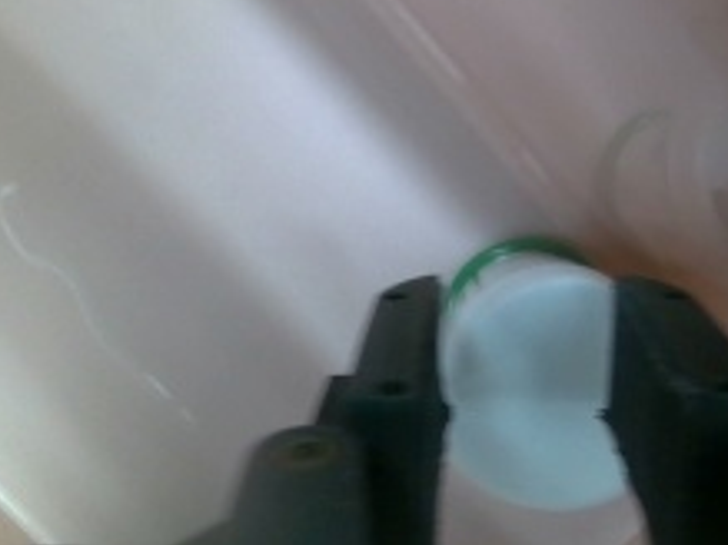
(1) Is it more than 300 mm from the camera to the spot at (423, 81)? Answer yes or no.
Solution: no
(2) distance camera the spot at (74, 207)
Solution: Roughly 177 mm from the viewpoint.
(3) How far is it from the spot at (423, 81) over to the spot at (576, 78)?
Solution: 35 mm
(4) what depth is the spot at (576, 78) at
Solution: The camera is 161 mm from the spot at (576, 78).
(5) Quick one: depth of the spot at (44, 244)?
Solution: I'd estimate 178 mm.
